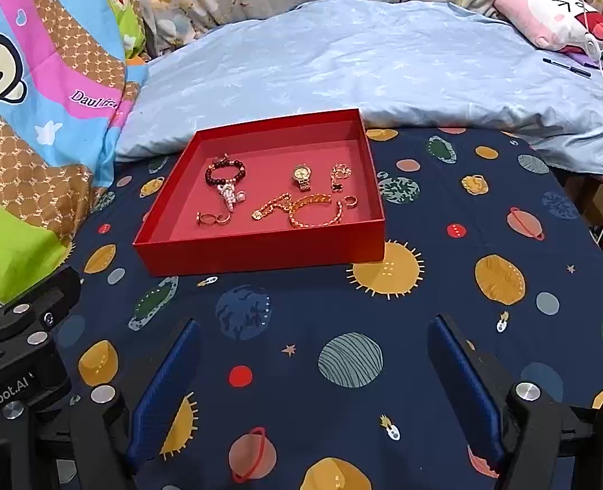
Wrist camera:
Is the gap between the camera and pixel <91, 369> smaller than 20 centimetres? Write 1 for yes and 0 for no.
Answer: 0
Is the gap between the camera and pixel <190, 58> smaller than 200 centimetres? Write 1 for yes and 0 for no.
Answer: 1
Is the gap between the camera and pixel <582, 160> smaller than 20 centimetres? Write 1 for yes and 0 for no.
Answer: 0
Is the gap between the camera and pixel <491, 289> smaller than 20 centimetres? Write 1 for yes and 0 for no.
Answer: 0
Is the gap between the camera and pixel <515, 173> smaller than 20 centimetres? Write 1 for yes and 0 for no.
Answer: 0
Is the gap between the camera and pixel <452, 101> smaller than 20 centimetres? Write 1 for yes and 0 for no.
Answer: 0
